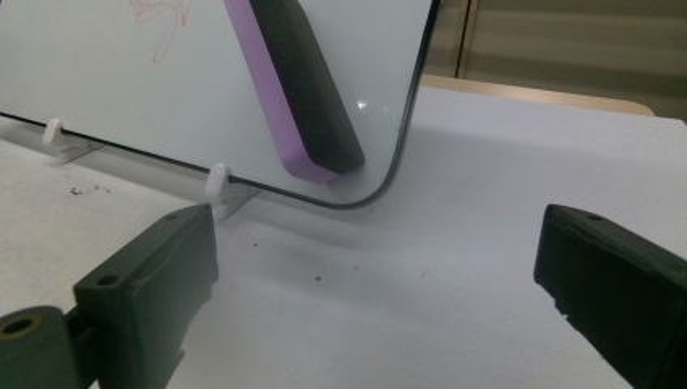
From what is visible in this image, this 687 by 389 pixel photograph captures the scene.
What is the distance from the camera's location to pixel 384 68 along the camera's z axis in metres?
0.194

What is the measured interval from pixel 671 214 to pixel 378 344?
8.55 inches

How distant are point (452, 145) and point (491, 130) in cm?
4.9

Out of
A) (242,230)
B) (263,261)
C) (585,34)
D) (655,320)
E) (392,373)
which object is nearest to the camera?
(655,320)

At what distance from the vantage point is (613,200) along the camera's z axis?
0.241 metres

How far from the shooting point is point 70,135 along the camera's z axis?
274mm

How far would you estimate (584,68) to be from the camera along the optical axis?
1295 mm

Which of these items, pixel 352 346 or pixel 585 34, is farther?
pixel 585 34

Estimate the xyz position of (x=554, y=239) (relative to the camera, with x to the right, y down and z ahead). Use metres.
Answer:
(0.053, 0.011, 0.087)

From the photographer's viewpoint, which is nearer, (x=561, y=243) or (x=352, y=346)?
(x=561, y=243)

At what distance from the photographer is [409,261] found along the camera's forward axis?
0.652 ft

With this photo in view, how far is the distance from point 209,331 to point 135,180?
15.8 centimetres

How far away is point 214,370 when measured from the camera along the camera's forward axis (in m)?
0.151

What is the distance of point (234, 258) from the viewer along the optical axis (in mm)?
202

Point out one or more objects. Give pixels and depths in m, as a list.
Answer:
- white rounded-corner whiteboard (122, 98): 0.256 m

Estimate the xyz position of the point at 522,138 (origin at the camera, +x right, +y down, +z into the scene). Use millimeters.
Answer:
(160, -50, 309)

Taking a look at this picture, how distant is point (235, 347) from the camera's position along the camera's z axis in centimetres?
16.0

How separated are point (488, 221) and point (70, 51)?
344 mm
